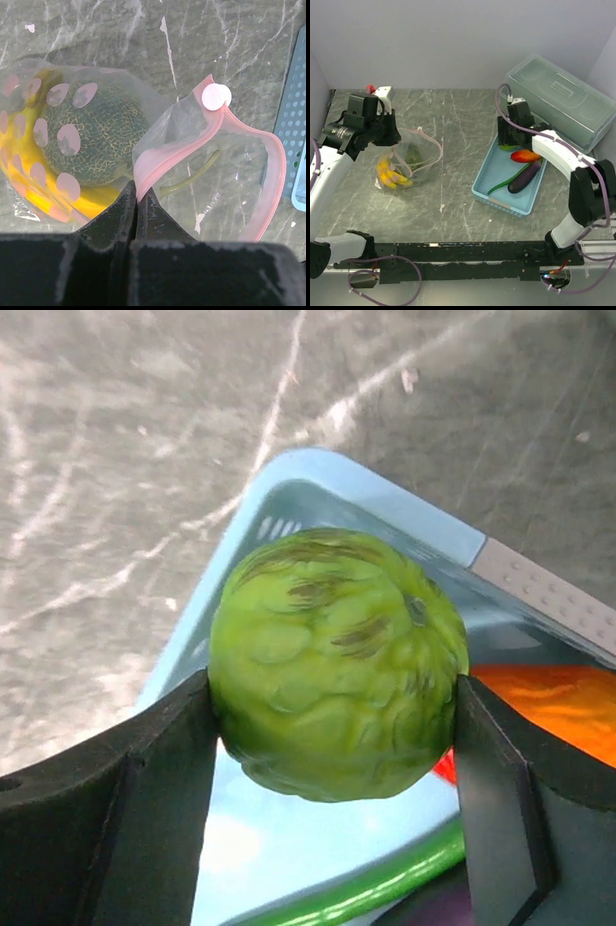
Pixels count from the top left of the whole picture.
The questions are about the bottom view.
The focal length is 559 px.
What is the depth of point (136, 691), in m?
0.255
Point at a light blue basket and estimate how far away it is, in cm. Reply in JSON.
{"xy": [349, 490], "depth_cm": 15.6}
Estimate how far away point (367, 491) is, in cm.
15.6
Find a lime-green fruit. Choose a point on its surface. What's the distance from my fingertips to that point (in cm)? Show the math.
Where the fingertips would meet: pixel (343, 685), depth ≈ 14.9 cm
Lime-green fruit: pixel (336, 663), depth ≈ 12.0 cm
Ahead = object depth − fingertip depth = 12.0 − 14.9 = -2.9 cm
Right of the fingertips ≈ 0.0 cm
Down from the fingertips ≈ -0.8 cm
Distance = √(ahead² + right² + down²) = √((-2.9)² + 0.0² + (-0.8)²) = 3.0 cm
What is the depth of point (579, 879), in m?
0.065
